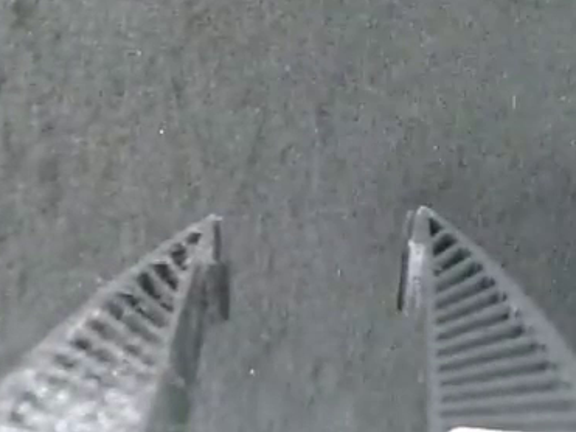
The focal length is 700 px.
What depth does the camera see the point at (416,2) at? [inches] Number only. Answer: 7.3
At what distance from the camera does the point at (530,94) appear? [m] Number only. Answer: 0.177
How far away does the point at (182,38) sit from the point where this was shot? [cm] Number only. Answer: 19.5
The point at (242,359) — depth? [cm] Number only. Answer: 17.7
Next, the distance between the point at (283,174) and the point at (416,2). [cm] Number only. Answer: 5.9
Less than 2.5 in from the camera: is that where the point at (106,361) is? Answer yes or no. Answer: No
